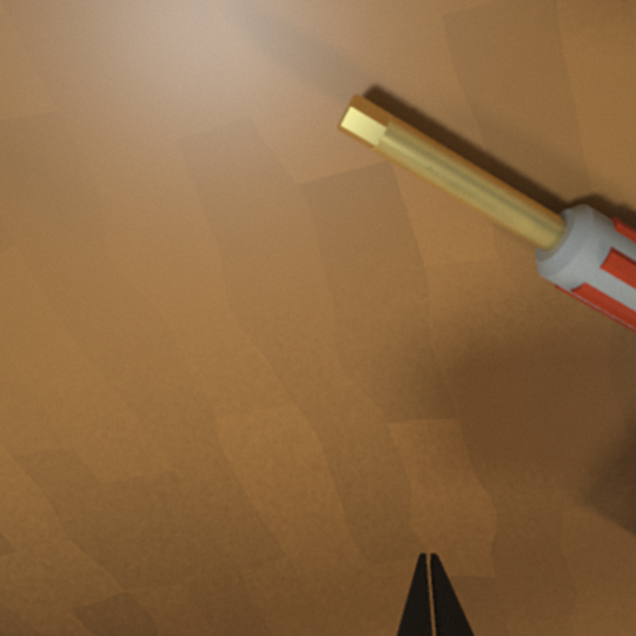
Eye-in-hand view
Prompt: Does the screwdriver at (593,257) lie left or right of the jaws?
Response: right

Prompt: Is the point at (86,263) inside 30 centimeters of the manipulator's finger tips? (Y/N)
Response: Y

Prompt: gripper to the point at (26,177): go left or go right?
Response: left

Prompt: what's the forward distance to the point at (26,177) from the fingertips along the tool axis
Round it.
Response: 3 centimeters

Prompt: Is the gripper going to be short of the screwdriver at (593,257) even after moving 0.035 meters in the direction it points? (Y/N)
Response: N

